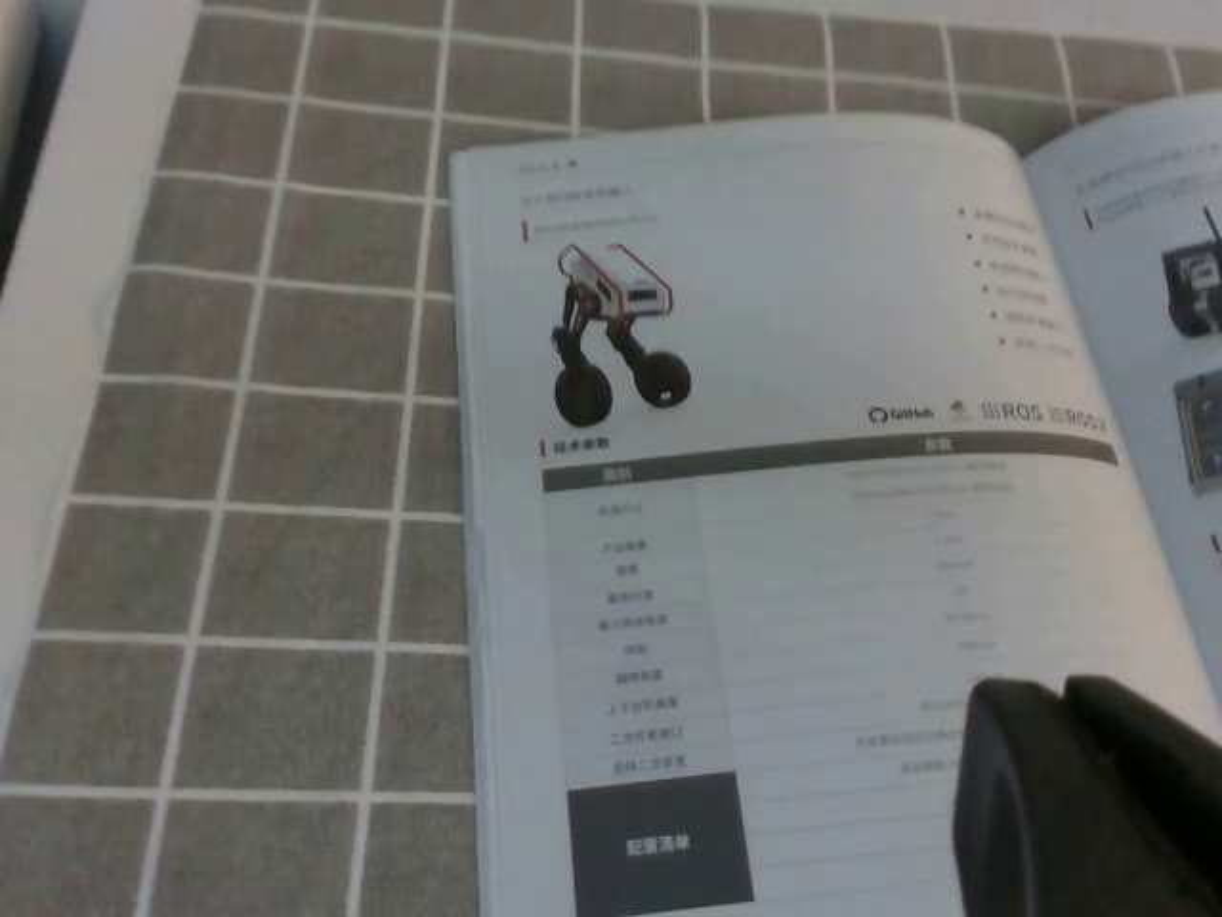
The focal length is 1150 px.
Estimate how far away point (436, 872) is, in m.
0.297
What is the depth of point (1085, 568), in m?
0.353
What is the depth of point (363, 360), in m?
0.373
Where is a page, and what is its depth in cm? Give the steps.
Position in the image: (842, 497)
Edges: (469, 534), (1140, 506)
Apparent size = sqrt((1140 - 469)^2 + (534 - 506)^2) = 672 px
Physical size ≈ 21.5 cm
Depth = focal length * physical size / apparent size = 1150 * 21.5 / 672 = 36.8 cm
